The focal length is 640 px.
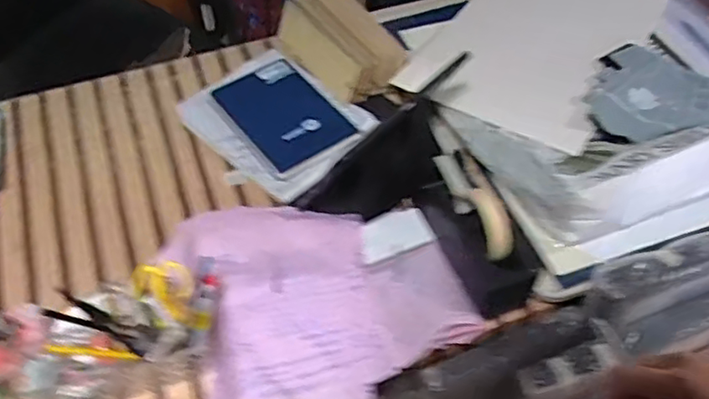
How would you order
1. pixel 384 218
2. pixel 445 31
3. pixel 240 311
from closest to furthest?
pixel 240 311
pixel 384 218
pixel 445 31

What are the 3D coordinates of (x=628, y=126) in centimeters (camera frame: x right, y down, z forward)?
(37.7, -9.9, 87.2)

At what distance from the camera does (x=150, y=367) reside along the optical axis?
2.192 ft

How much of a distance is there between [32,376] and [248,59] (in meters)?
0.58

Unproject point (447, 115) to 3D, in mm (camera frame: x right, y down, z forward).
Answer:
(134, -120, 908)

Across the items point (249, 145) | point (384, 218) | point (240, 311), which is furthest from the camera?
point (249, 145)

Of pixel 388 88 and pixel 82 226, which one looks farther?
pixel 388 88

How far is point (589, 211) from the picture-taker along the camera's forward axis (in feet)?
2.46

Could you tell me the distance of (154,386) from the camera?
2.335 ft

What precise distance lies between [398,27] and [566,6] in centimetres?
30.5

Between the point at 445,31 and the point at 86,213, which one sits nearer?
the point at 86,213

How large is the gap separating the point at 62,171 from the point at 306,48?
1.336 ft

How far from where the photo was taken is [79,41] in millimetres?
1375

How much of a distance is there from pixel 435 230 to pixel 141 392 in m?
0.40

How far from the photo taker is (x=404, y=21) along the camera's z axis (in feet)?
3.44

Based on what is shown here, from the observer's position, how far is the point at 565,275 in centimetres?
77.6

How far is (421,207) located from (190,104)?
38.7 cm

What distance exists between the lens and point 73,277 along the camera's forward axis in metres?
0.80

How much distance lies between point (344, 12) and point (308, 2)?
0.198ft

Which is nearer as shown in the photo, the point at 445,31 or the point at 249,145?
the point at 249,145

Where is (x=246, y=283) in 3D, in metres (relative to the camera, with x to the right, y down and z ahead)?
(-0.123, 0.096, 0.723)

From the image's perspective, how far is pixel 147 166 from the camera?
90.9 centimetres

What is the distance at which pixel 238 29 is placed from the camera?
188.1 cm
